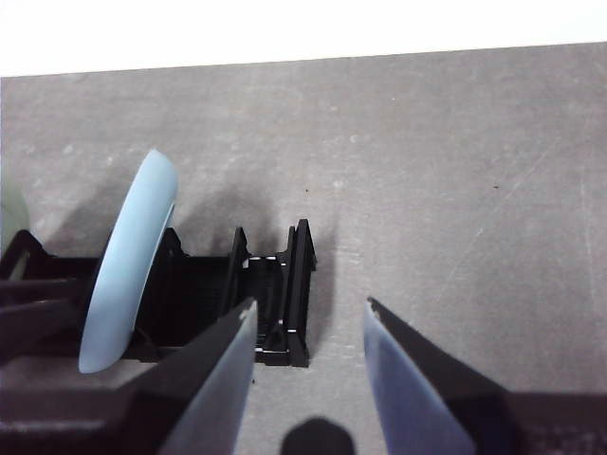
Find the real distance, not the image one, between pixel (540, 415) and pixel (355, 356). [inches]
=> ~14.4 inches.
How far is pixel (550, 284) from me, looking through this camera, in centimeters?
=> ~42.6 centimeters.
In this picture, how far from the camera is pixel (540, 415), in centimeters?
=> ~5.4 centimeters.
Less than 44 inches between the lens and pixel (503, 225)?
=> Yes.
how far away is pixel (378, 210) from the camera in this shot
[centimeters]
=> ~50.7 centimeters.
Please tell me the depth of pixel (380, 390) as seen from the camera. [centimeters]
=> ~11.0 centimeters.
